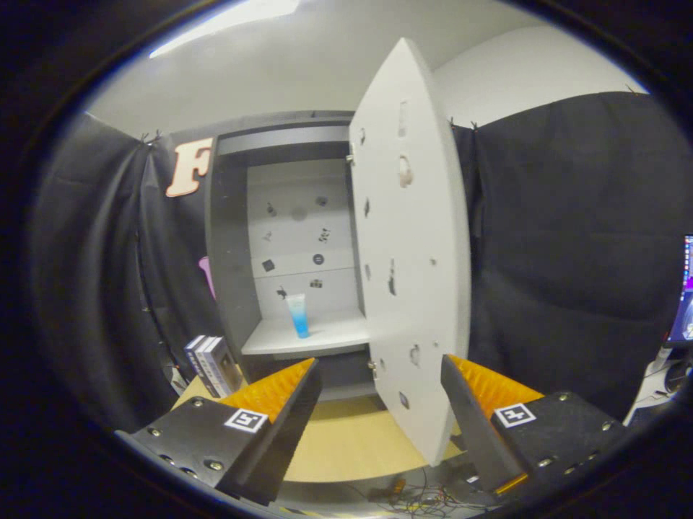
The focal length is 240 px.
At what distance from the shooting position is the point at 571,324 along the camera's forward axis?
23.21 inches

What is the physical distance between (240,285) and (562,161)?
1325 millimetres

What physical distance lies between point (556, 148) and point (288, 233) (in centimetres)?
118.8

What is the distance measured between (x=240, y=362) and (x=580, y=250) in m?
1.22

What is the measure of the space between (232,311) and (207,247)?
0.20 meters

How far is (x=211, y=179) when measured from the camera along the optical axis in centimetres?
48.5

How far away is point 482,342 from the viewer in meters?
1.07

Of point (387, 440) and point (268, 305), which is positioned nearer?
point (387, 440)

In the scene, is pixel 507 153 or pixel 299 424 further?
pixel 507 153

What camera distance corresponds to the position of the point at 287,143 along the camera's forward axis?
55.9 centimetres

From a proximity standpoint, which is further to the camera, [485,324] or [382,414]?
[485,324]

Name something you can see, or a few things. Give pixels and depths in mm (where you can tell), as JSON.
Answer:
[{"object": "small blue tube", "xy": [297, 315], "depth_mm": 595}, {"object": "shelf", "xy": [320, 337], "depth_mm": 587}, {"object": "cabinet door", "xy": [413, 246]}]

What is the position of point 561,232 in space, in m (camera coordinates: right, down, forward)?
(0.852, -0.142, 0.655)

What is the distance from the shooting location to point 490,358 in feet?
3.30

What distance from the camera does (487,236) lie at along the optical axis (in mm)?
1064

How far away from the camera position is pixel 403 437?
0.44 metres

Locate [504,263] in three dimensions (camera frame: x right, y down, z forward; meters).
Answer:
(0.757, 0.015, 0.962)

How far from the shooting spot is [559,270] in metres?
0.67
